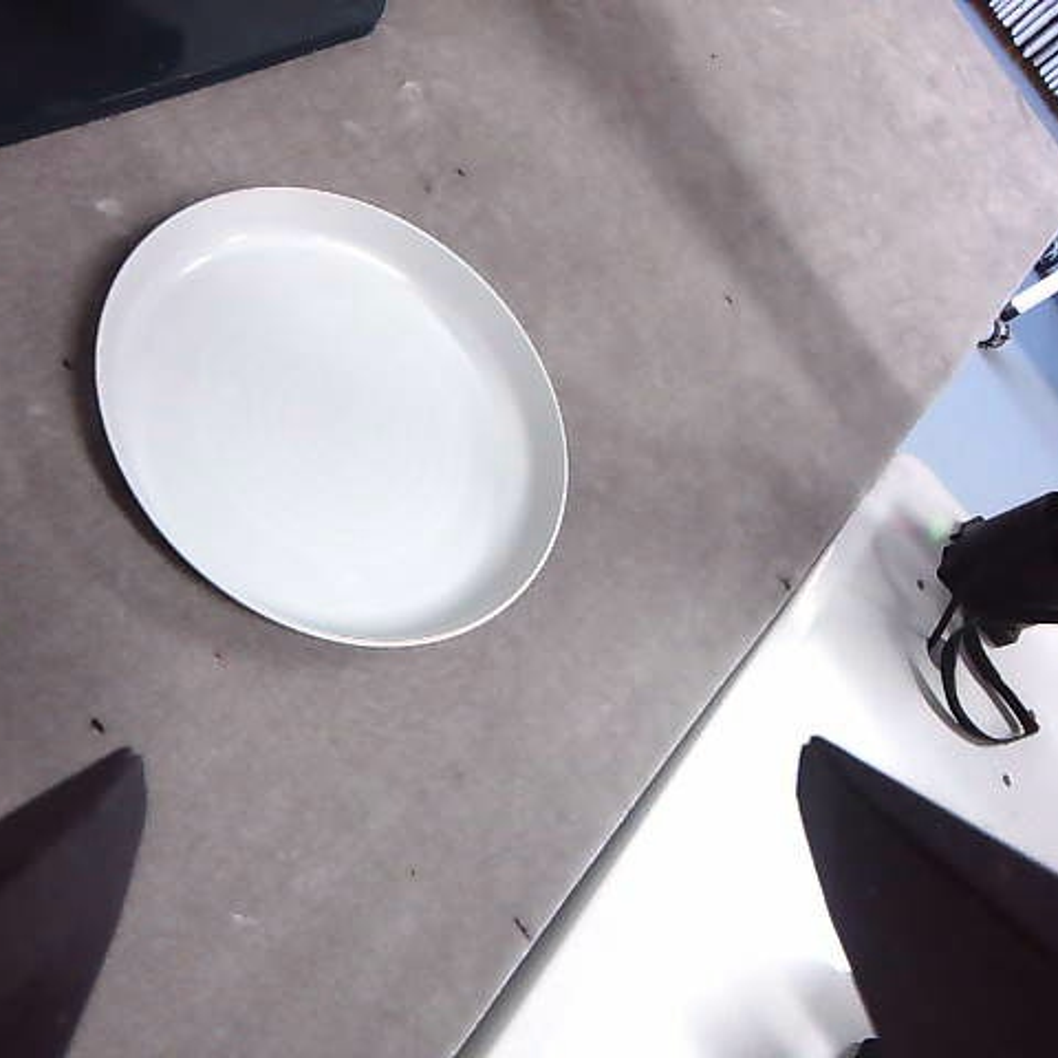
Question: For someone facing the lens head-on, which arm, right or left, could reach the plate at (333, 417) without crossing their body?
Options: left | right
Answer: right

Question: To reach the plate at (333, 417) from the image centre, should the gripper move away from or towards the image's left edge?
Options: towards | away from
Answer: towards

